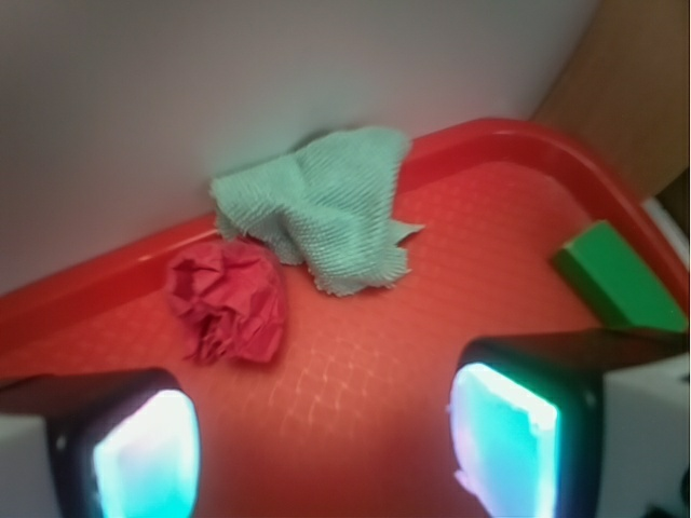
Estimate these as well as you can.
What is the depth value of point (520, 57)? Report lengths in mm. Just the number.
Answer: 154
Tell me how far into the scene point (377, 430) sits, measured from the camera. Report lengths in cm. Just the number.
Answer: 13.7
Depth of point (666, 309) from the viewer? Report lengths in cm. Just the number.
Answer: 14.4
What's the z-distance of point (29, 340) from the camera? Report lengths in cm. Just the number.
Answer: 14.3
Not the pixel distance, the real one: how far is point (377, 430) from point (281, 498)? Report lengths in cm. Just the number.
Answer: 4.3
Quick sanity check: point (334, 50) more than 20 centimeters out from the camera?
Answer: No
